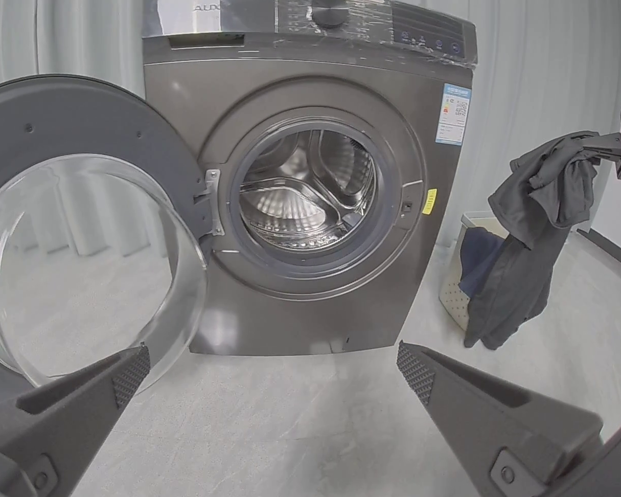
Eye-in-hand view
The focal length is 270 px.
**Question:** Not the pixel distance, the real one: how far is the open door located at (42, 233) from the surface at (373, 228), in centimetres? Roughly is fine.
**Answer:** ~127 cm

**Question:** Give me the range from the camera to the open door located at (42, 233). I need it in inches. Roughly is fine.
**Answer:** ~30 in

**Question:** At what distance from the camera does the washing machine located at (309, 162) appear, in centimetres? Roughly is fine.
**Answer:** ~74 cm

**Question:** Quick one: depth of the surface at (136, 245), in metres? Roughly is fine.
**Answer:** ~1.01 m

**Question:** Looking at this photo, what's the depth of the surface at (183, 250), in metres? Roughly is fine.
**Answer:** ~0.34 m

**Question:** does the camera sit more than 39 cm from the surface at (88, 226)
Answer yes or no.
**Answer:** yes

